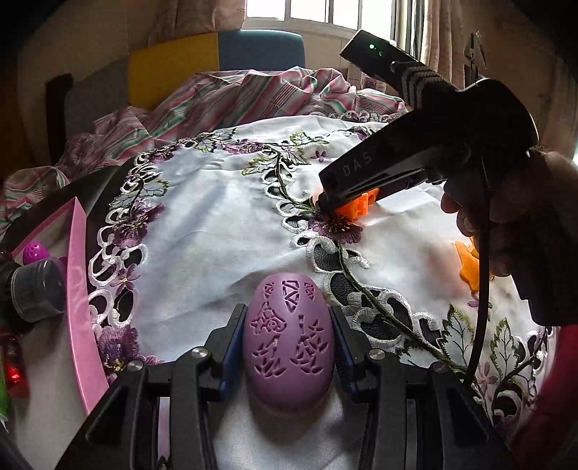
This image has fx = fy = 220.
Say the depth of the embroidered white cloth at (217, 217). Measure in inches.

7.2 inches

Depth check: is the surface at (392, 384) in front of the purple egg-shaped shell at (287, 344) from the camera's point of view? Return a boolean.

true

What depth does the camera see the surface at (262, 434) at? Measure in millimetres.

74 millimetres

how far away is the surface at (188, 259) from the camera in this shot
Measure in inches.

5.8 inches

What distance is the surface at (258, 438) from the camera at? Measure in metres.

0.072 metres

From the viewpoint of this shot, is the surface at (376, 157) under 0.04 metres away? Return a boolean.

false

